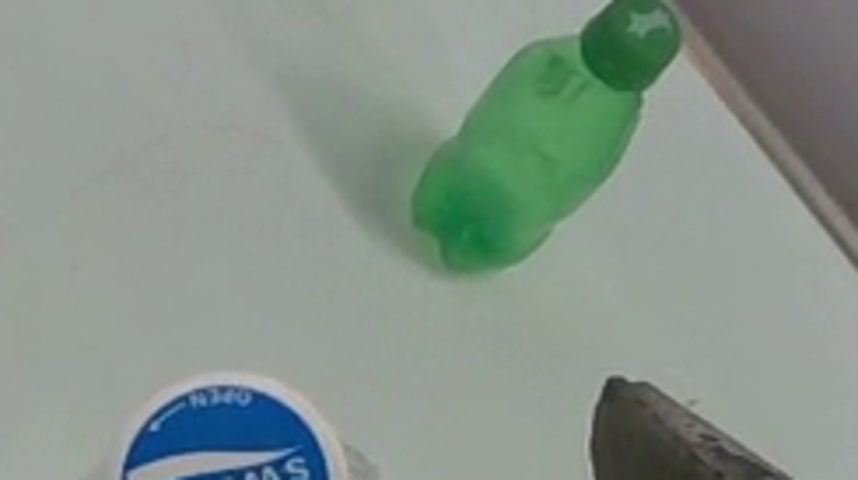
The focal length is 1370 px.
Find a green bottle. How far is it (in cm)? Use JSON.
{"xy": [551, 120], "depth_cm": 51.6}
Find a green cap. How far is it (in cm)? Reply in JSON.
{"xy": [628, 40], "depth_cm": 47.7}
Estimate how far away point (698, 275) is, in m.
0.64
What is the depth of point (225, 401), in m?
0.15
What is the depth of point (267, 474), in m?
0.15
